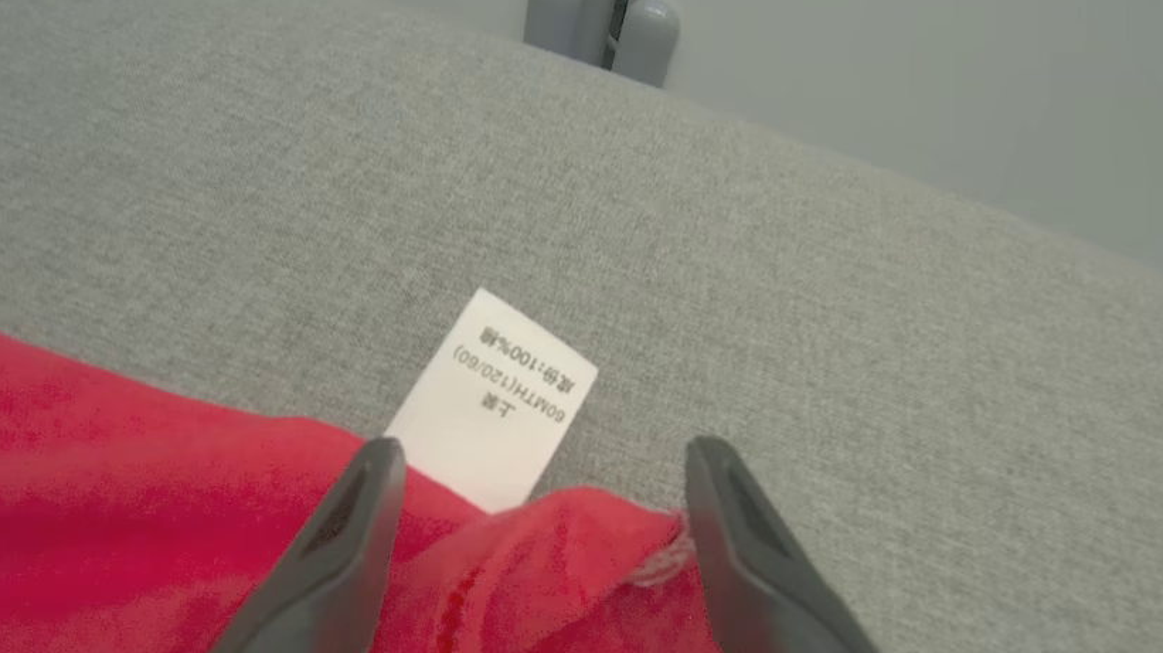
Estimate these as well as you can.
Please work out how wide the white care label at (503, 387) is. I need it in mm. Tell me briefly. To fit around the white care label at (503, 387), the fingers should spread 25 mm.
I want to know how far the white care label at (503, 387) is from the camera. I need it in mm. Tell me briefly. The range from the camera to the white care label at (503, 387) is 114 mm.
